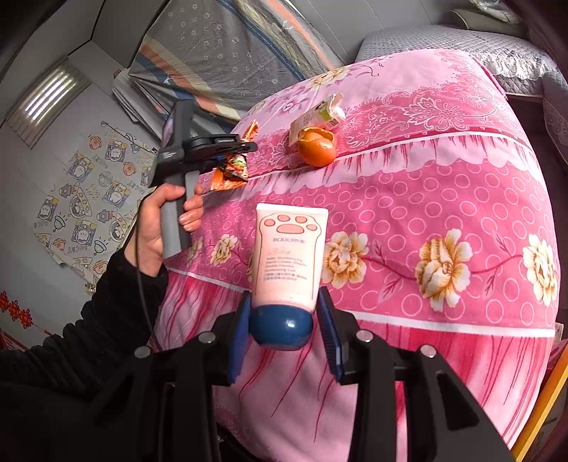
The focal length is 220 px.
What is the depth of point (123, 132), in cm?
180.5
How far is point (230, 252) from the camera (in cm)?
27.4
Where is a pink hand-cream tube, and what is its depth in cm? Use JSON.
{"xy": [290, 235], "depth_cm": 12.7}
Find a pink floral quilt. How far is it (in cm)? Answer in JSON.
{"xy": [440, 247], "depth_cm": 12.1}
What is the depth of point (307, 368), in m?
0.141
